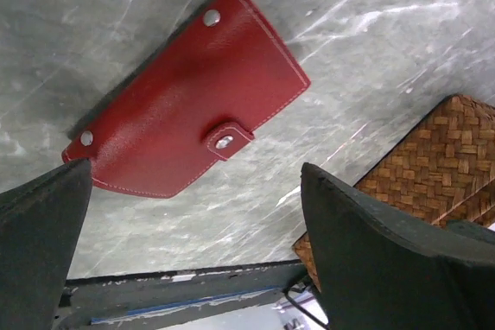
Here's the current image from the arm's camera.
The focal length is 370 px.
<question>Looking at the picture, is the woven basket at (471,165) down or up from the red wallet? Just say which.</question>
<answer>down</answer>
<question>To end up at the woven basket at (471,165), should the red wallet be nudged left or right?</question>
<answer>right</answer>
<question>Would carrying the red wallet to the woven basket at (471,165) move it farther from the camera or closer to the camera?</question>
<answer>farther</answer>
